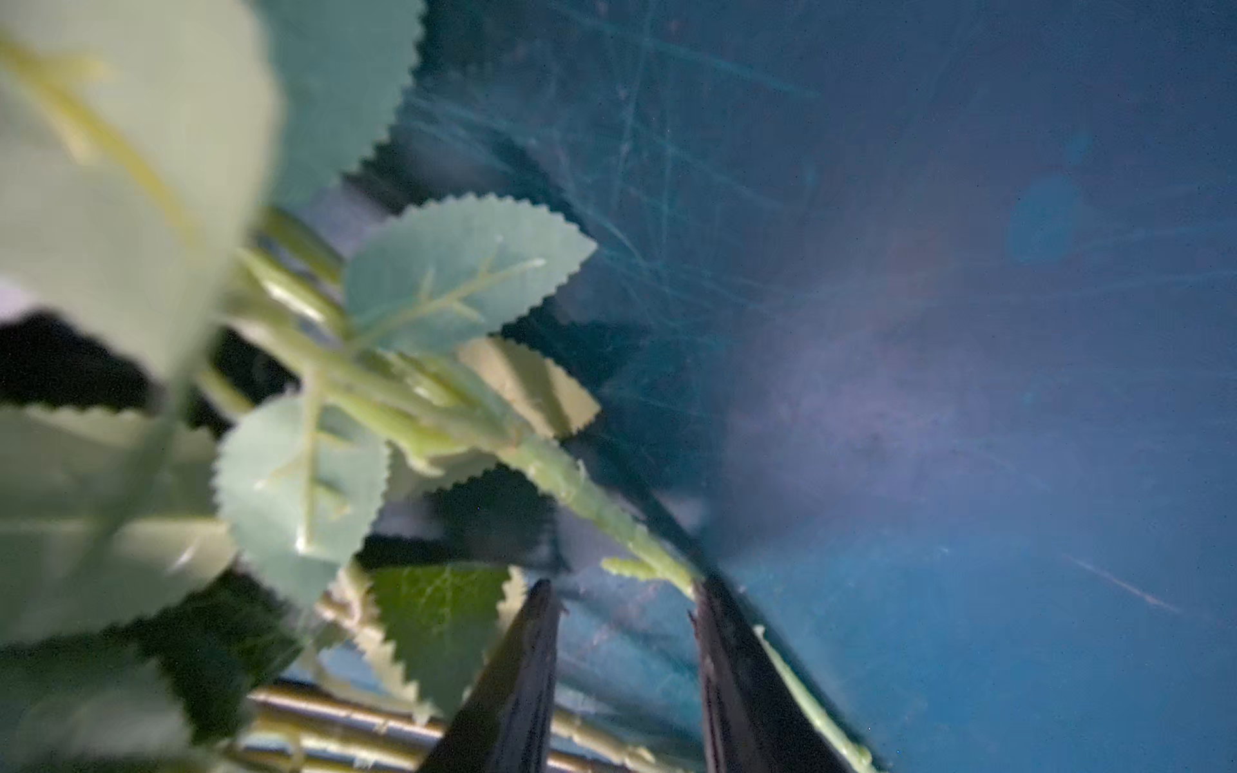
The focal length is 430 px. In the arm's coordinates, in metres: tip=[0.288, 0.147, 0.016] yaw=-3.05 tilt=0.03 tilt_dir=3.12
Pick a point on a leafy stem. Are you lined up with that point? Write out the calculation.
Leafy stem: pixel (588, 501)
Going straight down, the gripper lands at: (619, 581)
Gap right in the picture ≈ -0.006 m
Gap up in the picture ≈ 0.032 m
Picture right, in the arm's axes = (cos(yaw), sin(yaw)) = (cos(-3.05), sin(-3.05)) = (-0.996, -0.091)
Picture up, in the arm's axes = (-sin(yaw), cos(yaw)) = (0.091, -0.996)
Move = gap right × picture right + gap up × picture up = -0.006 × (-0.996, -0.091) + 0.032 × (0.091, -0.996) = (0.009, -0.031) m
Target = tip + move = (0.288, 0.147) + (0.009, -0.031) = (0.297, 0.116) m
Distance to move = √(0.009² + (-0.031)²) = 0.032 m
Lined up (within 0.02 m)? 0.032 ≥ 0.02, so no
